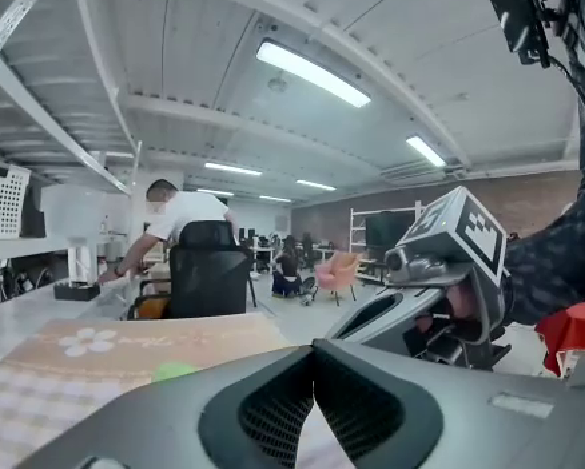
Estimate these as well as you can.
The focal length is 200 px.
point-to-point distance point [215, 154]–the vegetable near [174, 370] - 5.0 metres.
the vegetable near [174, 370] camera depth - 0.3 metres.
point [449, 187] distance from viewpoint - 3.6 metres.
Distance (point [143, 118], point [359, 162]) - 4.4 metres.
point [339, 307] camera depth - 3.1 metres.
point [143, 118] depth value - 2.8 metres.
